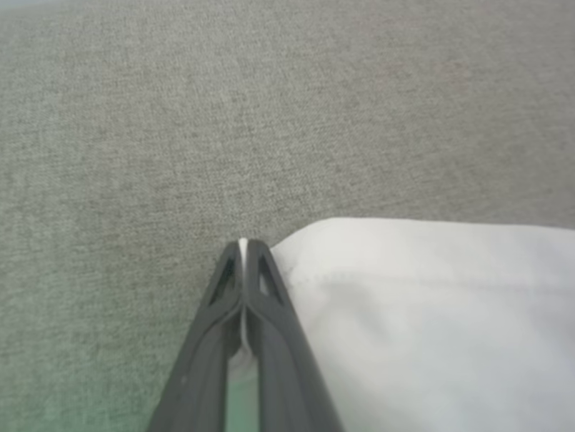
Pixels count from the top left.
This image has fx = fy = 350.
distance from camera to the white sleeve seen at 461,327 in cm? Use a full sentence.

The camera depth at the white sleeve seen at 461,327 is 9.5 cm.

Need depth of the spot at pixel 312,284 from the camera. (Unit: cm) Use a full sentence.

From where the picture was taken, the spot at pixel 312,284 is about 9.3 cm away.

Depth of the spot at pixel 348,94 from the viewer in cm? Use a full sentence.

The spot at pixel 348,94 appears at a camera distance of 11.8 cm.

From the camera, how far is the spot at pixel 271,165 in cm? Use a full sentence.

Seen from the camera, the spot at pixel 271,165 lies at a depth of 10.2 cm.

